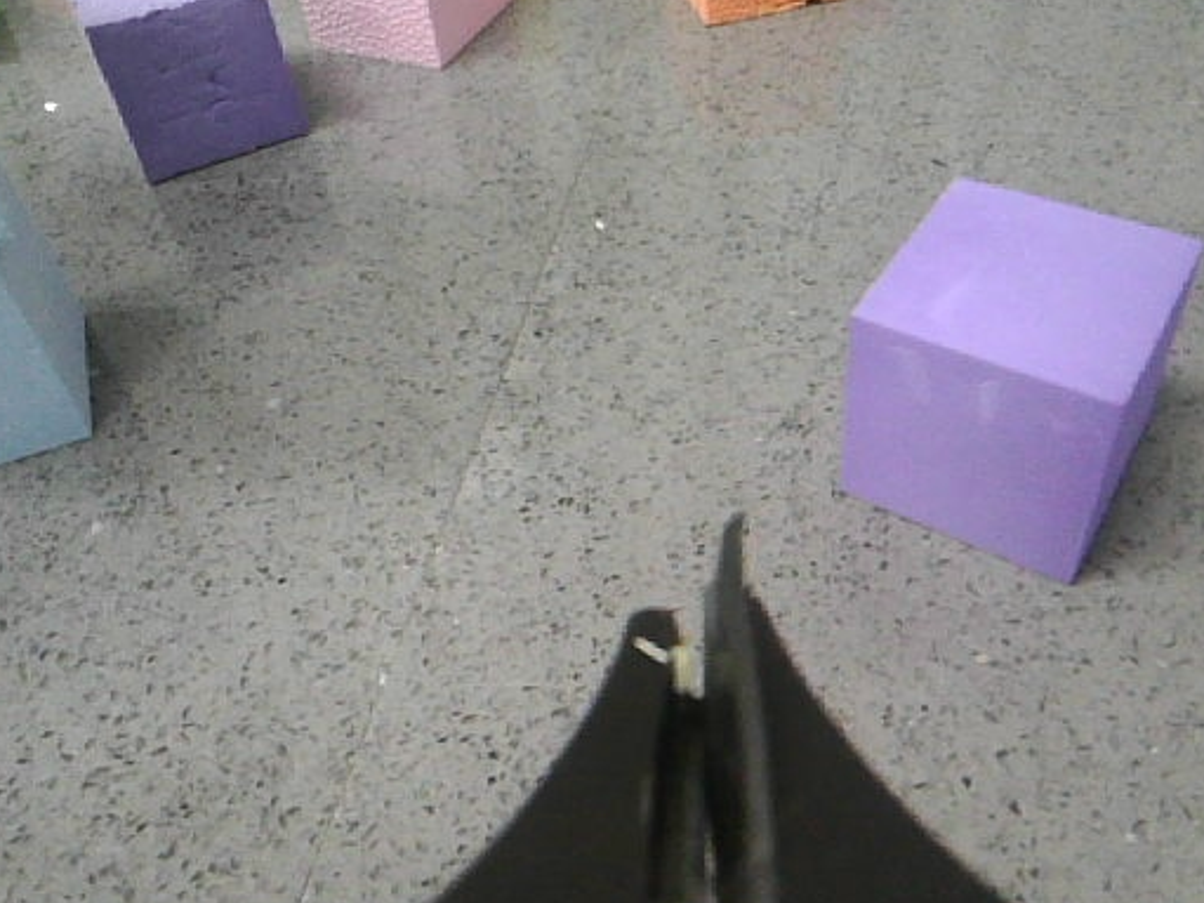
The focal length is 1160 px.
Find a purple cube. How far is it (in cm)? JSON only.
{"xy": [1011, 333], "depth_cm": 24.4}
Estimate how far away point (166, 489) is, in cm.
30.8
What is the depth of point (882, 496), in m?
0.28
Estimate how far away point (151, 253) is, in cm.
38.3
